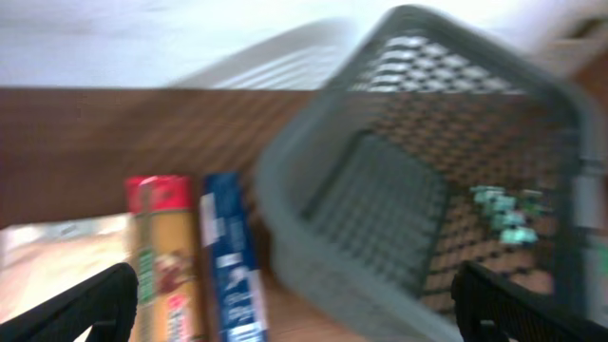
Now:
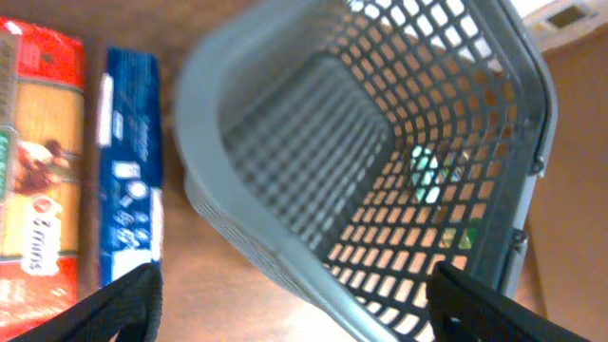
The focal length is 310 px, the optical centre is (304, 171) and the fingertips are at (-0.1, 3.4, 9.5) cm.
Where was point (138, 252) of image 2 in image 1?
[246, 325]
